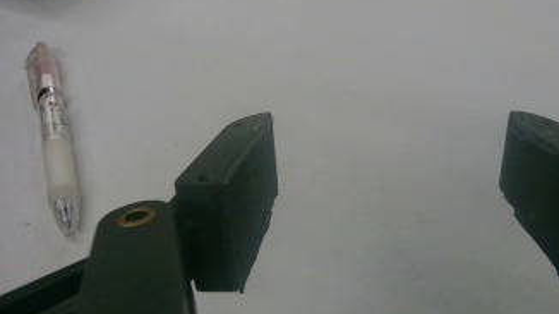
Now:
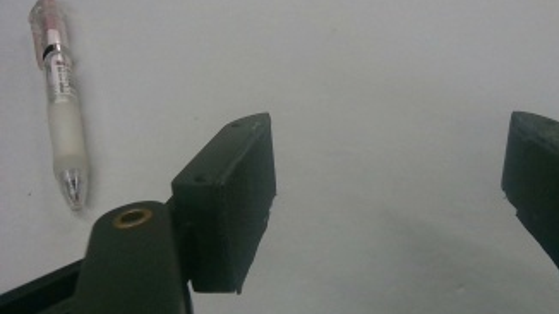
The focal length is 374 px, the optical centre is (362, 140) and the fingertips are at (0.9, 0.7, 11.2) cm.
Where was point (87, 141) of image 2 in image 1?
[78, 172]
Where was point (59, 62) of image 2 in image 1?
[52, 103]
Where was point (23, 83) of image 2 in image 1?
[20, 124]
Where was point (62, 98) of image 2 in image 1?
[55, 135]
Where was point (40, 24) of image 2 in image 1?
[34, 70]
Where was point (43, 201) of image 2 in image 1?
[40, 229]
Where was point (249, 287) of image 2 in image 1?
[251, 290]
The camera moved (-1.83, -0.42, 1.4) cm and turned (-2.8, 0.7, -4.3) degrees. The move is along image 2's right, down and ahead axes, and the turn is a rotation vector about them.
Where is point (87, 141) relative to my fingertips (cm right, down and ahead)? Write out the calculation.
Match in image 1: (78, 172)
Lens distortion: small
With the camera's turn undone = (78, 172) rotated by (2.8, -0.7, 4.3) degrees = (70, 132)
Disparity in x = 70 − 87 = -17 px
Pixels from centre = 70 − 362 = -292 px
Depth = (focal length × move right − pixels from centre × move ahead) ÷ disparity = (374 × (-1.83) − (-292) × 1.4) ÷ (-17) = (-684.42 − (-408.8)) ÷ (-17) = -275.62 ÷ (-17) = 16.2 cm
Right of the camera ≈ -12.1 cm
Down from the camera ≈ 0.0 cm
From the fingertips = (right, down, depth) − fingertips = (-12.1, 0.0, 16.2) − (0.9, 0.7, 11.2) = (-13.0, -0.7, 5.0) cm
Is that point where the fingertips would close? no
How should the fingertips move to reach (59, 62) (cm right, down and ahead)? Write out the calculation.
Match in image 1: (52, 103)
Lens distortion: small
With the camera's turn undone = (52, 103) rotated by (2.8, -0.7, 4.3) degrees = (46, 60)
Disparity in x = 46 − 59 = -13 px
Pixels from centre = 46 − 362 = -316 px
Depth = (focal length × move right − pixels from centre × move ahead) ÷ disparity = (374 × (-1.83) − (-316) × 1.4) ÷ (-13) = (-684.42 − (-442.4)) ÷ (-13) = -242.02 ÷ (-13) = 18.6 cm
Right of the camera ≈ -15.3 cm
Down from the camera ≈ -3.9 cm
From the fingertips = (right, down, depth) − fingertips = (-15.3, -3.9, 18.6) − (0.9, 0.7, 11.2) = (-16.2, -4.6, 7.4) cm
Is that point where the fingertips would close? no
